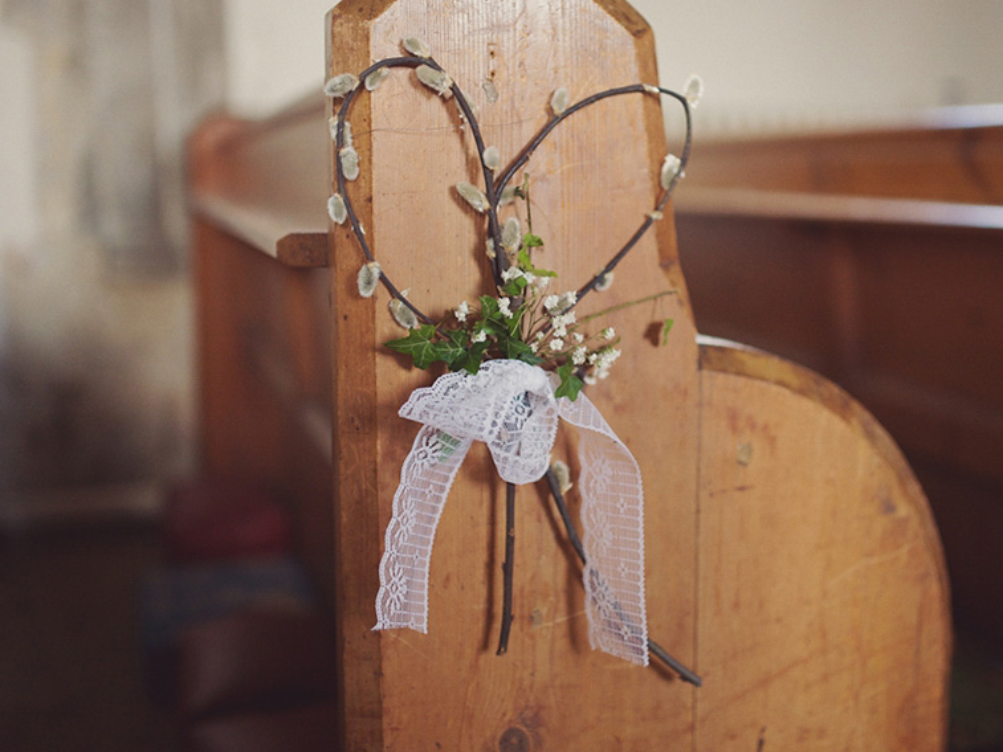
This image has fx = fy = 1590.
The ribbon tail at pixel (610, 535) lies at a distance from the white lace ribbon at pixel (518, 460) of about 4.6 inches.
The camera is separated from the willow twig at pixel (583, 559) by 45.8 inches.
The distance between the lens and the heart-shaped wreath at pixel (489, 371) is 42.8 inches.
